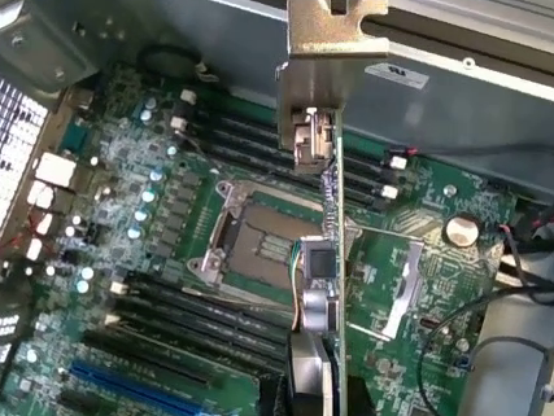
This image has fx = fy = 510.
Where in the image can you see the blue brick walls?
The camera can't see the blue brick walls from here.

